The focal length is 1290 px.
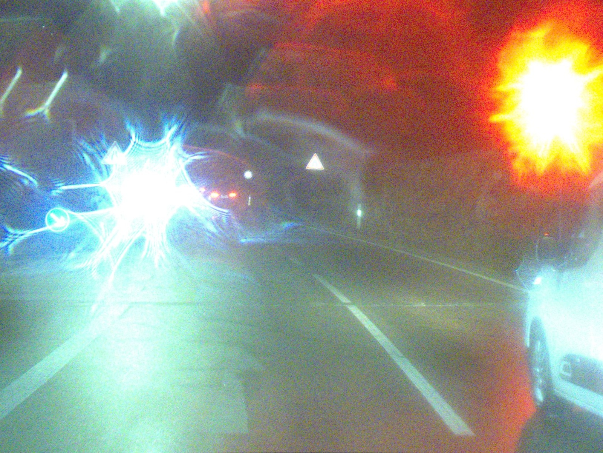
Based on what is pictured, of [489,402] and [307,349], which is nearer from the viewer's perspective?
[489,402]

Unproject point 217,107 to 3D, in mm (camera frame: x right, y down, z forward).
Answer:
(-2671, -3749, 41170)

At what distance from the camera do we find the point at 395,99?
196 ft

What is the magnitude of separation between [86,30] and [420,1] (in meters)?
21.7

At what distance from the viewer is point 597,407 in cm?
769

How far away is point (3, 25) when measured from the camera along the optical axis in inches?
1282

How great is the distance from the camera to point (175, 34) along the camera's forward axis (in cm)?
4066

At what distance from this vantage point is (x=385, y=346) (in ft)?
42.6

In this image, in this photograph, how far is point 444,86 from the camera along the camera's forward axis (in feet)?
173

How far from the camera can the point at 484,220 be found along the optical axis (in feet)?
104

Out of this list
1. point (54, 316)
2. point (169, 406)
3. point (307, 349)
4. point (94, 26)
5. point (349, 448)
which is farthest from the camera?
point (94, 26)

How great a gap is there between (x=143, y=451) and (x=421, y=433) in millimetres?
1793

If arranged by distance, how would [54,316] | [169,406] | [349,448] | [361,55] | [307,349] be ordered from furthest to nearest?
[361,55] → [54,316] → [307,349] → [169,406] → [349,448]

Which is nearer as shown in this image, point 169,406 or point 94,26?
point 169,406

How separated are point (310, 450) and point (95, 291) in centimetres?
2595

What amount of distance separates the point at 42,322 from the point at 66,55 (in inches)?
266

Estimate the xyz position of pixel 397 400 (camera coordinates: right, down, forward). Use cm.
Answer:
(70, 126, 947)

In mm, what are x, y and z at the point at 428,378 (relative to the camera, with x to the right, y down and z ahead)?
(1054, 1248, 10722)

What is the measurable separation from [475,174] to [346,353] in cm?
2157

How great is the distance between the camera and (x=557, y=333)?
8.76 m

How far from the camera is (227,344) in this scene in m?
12.9

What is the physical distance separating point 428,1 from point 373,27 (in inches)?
469
